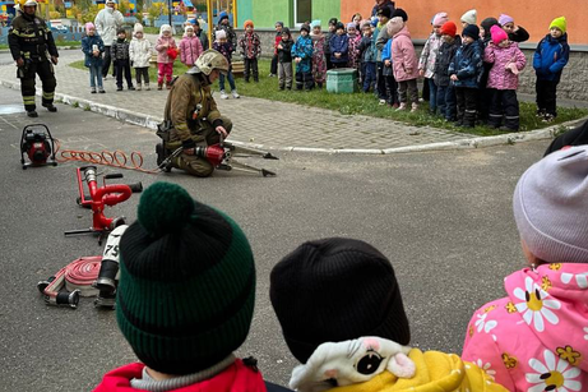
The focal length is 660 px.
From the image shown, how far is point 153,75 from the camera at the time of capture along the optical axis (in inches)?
729

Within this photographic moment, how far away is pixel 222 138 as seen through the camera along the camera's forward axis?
7767mm

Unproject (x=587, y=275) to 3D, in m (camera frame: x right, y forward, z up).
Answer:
(0.72, 1.69, -0.19)

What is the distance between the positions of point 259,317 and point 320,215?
2.12 meters

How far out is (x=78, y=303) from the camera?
4.35 metres

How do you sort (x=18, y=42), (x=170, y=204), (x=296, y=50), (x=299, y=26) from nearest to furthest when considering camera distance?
(x=170, y=204)
(x=18, y=42)
(x=296, y=50)
(x=299, y=26)

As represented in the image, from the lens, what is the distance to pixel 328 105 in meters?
12.4

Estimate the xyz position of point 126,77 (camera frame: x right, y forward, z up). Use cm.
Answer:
(-400, 1531, 284)

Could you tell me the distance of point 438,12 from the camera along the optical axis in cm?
1381

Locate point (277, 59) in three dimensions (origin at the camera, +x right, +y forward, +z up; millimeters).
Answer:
(-402, 15641, 3291)

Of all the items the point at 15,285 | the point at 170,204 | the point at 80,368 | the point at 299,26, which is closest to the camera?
the point at 170,204

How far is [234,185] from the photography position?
7285 millimetres

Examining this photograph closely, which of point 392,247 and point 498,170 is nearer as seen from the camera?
point 392,247

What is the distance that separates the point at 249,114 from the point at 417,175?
4.97 metres

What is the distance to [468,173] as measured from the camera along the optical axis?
7668mm

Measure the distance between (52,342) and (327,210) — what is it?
10.3 feet

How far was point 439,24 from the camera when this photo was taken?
11245 millimetres

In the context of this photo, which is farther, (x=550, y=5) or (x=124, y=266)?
(x=550, y=5)

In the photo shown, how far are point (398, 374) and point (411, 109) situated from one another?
34.5ft

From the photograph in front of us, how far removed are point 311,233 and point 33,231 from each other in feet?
8.16

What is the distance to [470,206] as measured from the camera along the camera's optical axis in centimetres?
646

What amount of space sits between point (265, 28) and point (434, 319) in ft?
57.3

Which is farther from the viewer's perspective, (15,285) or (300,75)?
(300,75)
